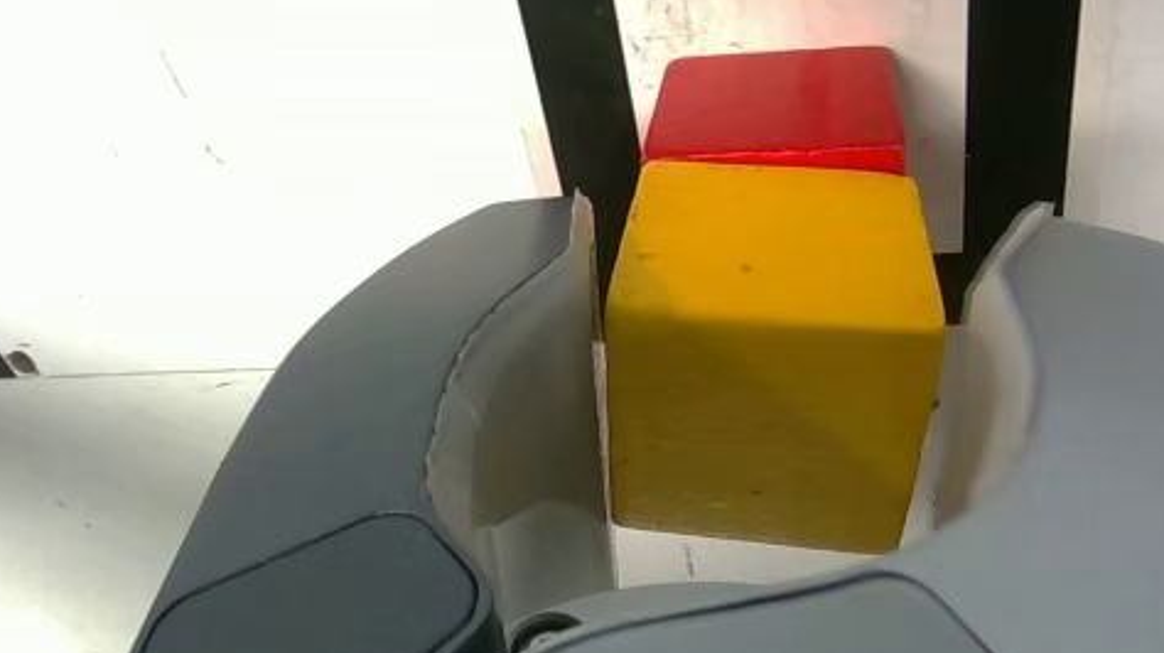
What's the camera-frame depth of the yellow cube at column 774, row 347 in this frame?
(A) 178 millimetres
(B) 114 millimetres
(B) 114 millimetres
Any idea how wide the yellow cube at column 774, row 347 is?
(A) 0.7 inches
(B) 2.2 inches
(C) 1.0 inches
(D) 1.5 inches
(D) 1.5 inches
